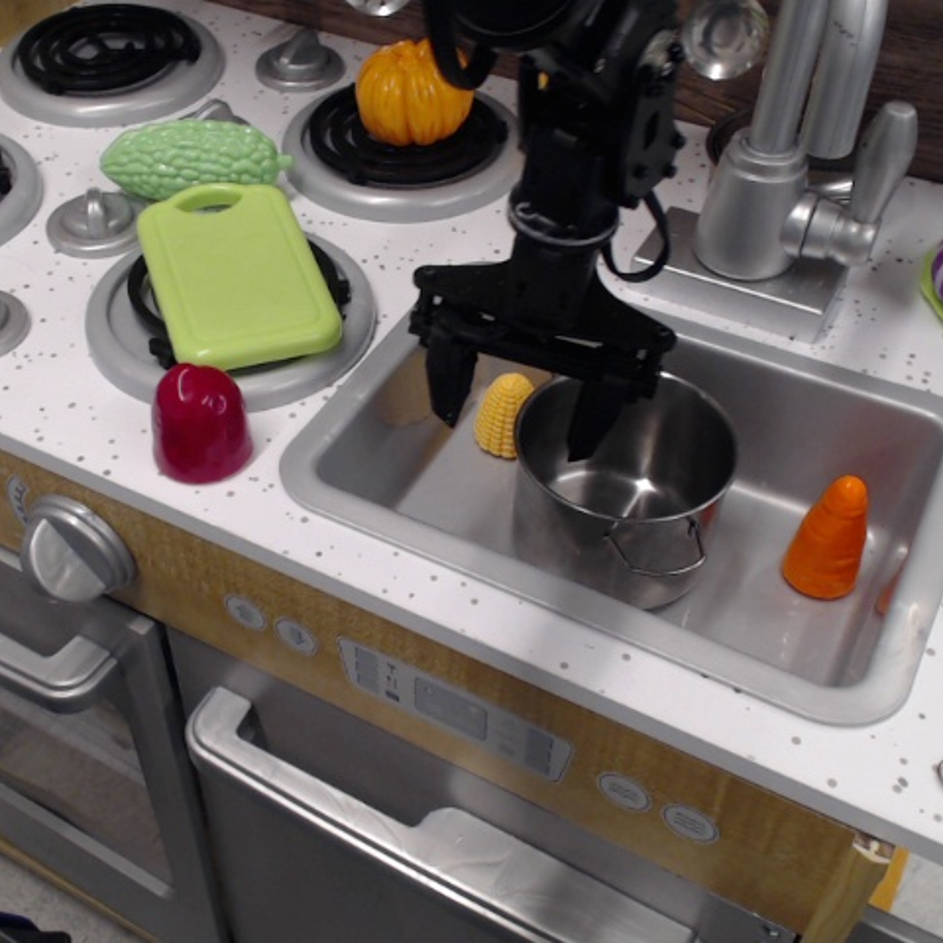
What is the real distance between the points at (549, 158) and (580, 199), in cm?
1.8
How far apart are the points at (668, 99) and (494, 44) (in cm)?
9.7
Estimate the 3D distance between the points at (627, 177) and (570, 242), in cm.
3.0
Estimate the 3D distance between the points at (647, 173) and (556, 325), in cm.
6.8
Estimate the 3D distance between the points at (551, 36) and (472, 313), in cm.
17.7
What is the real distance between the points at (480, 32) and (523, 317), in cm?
15.5
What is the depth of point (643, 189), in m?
0.416
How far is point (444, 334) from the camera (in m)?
0.469
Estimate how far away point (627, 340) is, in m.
0.452
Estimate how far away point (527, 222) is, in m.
0.421
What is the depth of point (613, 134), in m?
0.401
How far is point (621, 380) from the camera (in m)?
0.460
